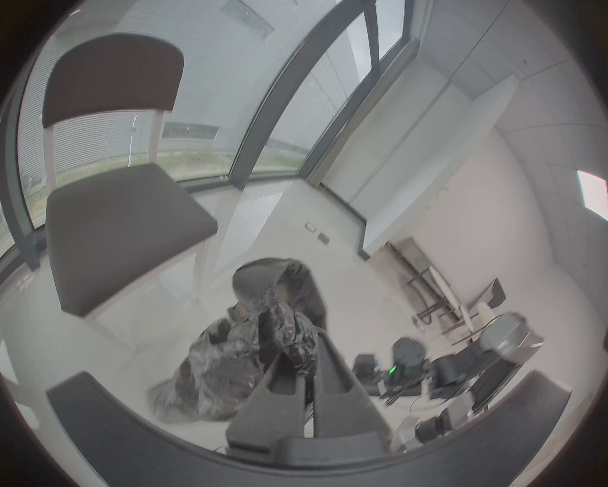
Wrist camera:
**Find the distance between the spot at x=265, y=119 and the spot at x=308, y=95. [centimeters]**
64.9 cm

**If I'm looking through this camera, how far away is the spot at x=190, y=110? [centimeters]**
61.7 cm

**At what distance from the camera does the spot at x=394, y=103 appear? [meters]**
1.838 m

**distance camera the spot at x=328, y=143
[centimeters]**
224.3 cm

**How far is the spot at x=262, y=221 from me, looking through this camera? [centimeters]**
124.7 cm

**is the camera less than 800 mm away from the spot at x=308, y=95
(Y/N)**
N

